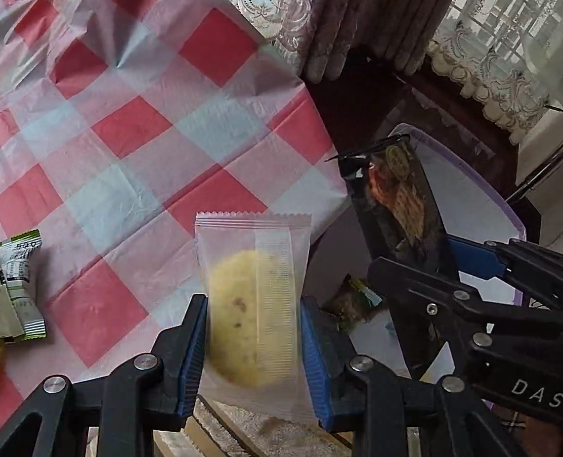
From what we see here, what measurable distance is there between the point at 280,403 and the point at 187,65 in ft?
0.90

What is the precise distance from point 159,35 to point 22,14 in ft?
0.70

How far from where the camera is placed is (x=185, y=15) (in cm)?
22.0

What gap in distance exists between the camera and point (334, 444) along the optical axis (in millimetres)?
124

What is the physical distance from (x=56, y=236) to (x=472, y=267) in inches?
10.74

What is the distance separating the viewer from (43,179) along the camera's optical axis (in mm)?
196

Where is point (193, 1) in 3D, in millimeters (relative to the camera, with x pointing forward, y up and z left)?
(212, 199, 71)

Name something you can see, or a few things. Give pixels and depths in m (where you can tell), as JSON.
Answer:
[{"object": "clear-wrapped cake", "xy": [254, 299]}, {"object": "tabletop", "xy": [136, 126], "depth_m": 0.236}]

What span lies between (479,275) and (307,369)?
0.402ft

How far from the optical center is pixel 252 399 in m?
0.10

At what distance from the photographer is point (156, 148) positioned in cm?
23.1

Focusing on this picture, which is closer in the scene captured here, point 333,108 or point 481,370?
point 481,370

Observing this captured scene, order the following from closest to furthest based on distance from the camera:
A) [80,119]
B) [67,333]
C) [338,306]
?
[67,333] → [80,119] → [338,306]

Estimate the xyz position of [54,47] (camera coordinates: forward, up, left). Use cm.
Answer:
(22.6, 19.7, 23.9)

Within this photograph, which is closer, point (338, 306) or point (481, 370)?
point (481, 370)

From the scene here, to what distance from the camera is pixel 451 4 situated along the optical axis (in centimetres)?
108.0

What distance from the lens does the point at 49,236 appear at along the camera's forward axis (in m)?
0.18

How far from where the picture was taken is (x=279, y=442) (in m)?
0.12
